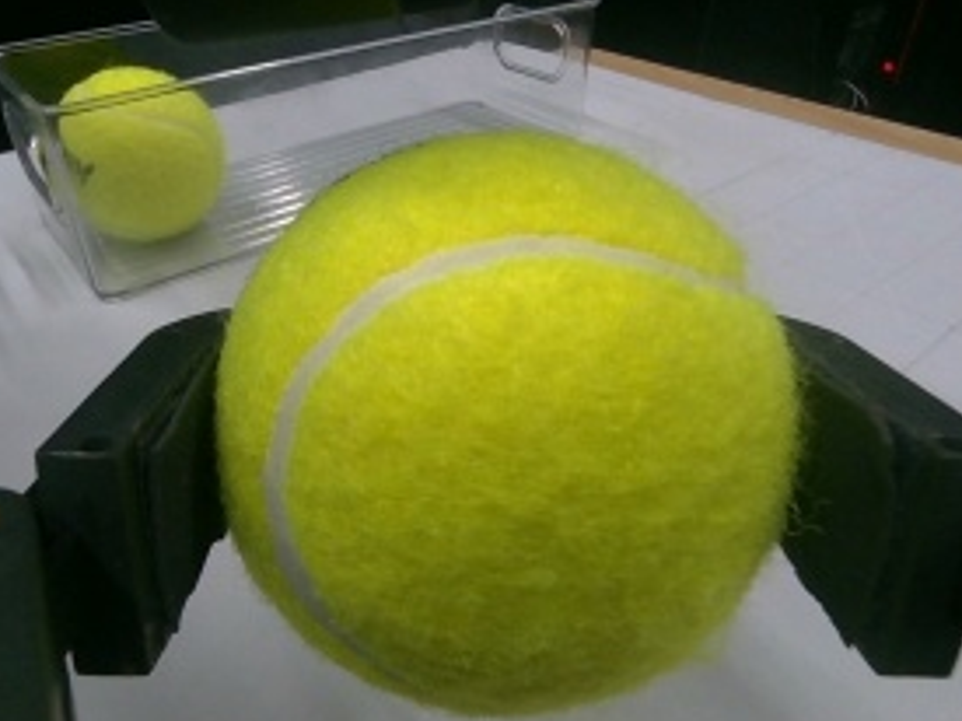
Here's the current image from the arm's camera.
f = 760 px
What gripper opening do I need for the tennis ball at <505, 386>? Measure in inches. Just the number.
2.1
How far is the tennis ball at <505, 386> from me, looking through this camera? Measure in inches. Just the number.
2.2
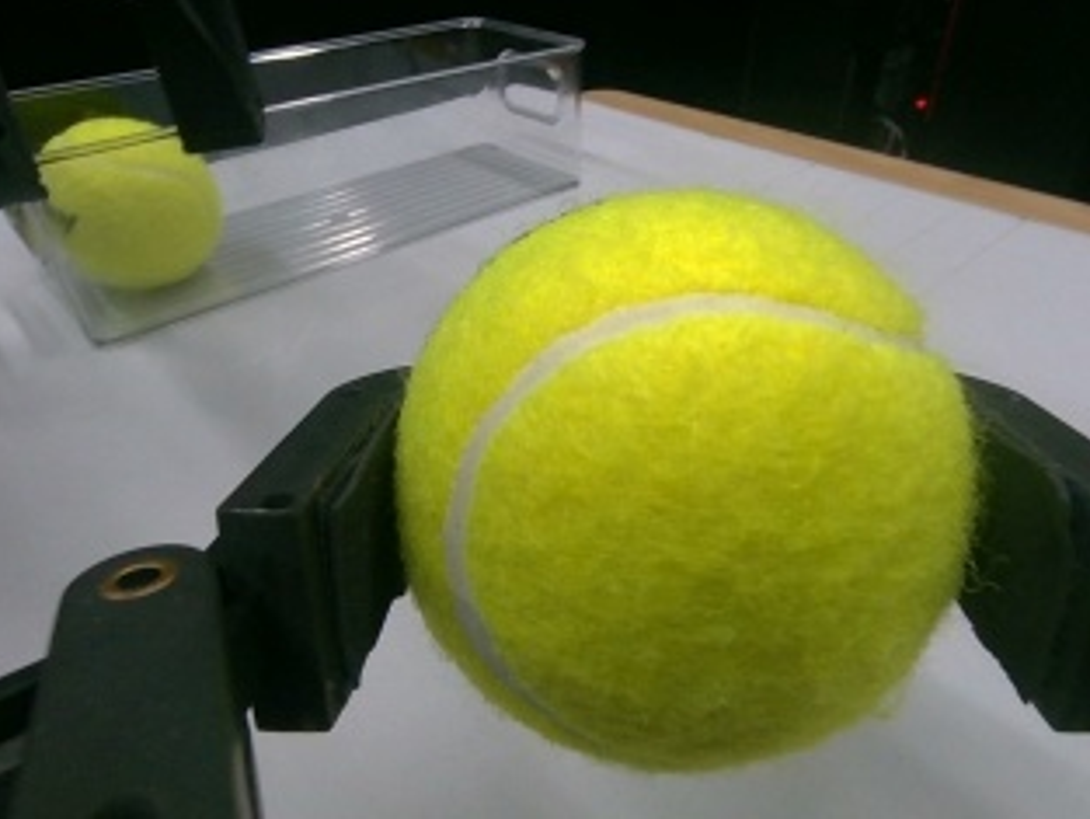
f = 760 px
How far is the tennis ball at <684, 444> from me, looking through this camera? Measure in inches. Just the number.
2.2
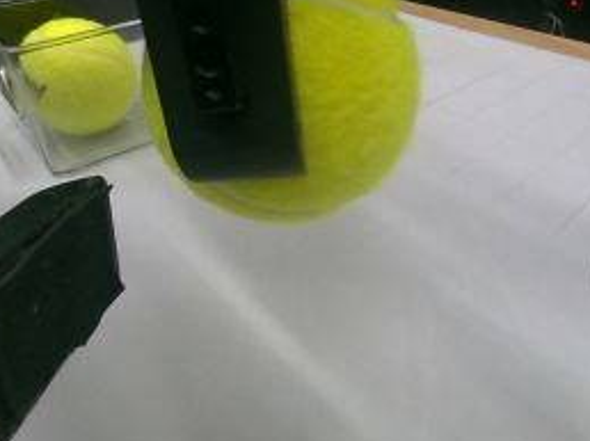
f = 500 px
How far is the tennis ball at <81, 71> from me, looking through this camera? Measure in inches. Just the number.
9.7
